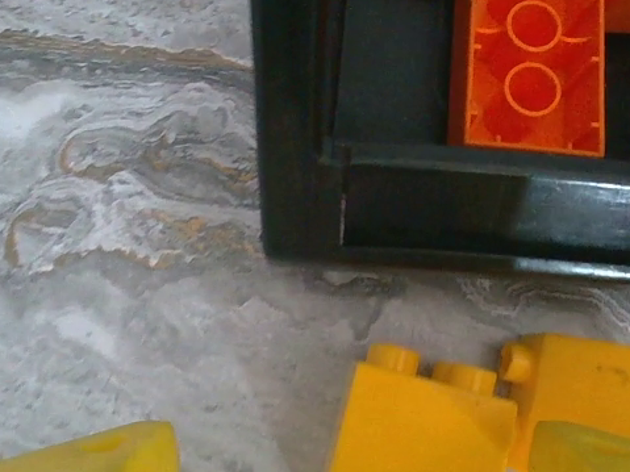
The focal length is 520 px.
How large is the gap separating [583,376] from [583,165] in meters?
0.045

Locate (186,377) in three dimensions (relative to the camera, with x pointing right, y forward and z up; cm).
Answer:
(-3.2, 12.7, -3.5)

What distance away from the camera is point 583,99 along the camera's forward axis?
0.377 feet

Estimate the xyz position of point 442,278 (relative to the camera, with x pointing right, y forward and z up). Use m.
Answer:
(0.033, 0.131, -0.011)

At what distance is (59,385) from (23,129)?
68mm

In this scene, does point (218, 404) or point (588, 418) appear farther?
point (218, 404)

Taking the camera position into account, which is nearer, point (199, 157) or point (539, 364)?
point (539, 364)

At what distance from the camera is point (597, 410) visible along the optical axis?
3.91 inches

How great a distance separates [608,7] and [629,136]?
0.111 feet

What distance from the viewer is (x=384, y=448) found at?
9.3 centimetres

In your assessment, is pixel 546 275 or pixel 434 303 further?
pixel 434 303

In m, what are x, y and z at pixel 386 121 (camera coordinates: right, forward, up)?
(0.019, 0.137, 0.030)

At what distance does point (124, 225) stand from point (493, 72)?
9.9cm

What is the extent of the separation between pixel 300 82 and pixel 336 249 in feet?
0.110

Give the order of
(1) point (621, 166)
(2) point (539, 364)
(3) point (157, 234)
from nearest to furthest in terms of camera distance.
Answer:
(1) point (621, 166), (2) point (539, 364), (3) point (157, 234)

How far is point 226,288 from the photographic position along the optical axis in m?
0.132

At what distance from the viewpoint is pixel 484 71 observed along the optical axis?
0.391ft

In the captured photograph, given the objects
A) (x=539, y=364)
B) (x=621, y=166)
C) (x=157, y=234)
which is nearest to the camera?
(x=621, y=166)

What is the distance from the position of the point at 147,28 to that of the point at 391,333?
0.107m

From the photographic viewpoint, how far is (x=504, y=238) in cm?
9.9

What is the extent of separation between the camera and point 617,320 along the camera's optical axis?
0.127 metres

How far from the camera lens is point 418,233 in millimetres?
99

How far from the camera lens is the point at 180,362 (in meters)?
0.128
